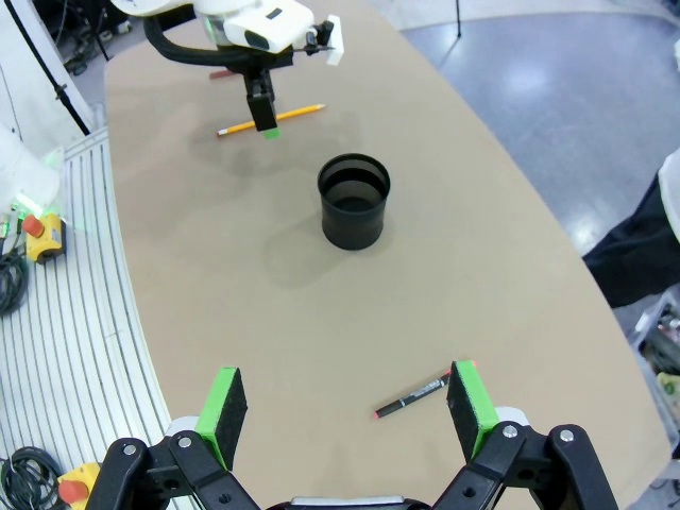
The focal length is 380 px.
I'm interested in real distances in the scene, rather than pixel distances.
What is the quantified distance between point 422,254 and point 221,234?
273mm

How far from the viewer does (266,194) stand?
1.766 feet

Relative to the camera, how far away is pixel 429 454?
0.405 metres

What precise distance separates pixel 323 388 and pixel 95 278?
0.506 metres

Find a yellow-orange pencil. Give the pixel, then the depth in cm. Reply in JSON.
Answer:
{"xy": [299, 112], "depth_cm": 59.2}

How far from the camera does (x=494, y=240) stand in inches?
19.94

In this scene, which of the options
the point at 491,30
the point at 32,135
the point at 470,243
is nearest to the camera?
the point at 470,243

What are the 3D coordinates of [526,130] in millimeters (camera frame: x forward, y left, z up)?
(1805, -993, 710)

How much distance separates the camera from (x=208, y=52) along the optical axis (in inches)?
15.18

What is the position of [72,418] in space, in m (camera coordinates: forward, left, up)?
(0.538, 0.480, -0.278)

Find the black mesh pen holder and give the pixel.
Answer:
[353, 201]

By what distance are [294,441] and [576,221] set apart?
170.4cm

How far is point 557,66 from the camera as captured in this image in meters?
2.050

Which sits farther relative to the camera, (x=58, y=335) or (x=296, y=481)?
(x=58, y=335)

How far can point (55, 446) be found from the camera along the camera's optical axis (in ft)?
1.693

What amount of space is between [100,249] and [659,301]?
196.4 centimetres

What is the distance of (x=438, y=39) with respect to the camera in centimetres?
209.6

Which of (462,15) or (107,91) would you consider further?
(462,15)

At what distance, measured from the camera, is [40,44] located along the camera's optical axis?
3.919 feet
